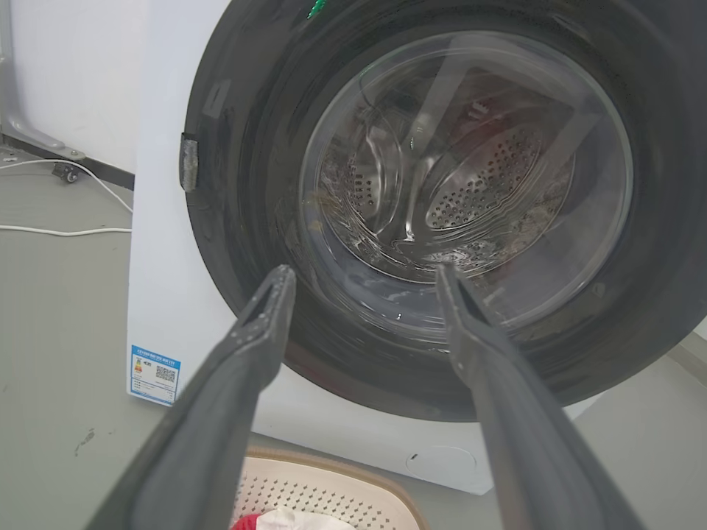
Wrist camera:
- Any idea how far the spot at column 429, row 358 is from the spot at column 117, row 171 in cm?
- 98.8 cm
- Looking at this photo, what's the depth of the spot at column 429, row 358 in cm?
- 42.9 cm
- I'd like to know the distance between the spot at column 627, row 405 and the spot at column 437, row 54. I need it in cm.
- 114.1 cm
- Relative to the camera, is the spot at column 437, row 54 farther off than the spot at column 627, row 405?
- no
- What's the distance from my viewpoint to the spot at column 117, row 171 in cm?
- 99.3 cm
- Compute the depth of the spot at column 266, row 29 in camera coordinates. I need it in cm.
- 26.7 cm
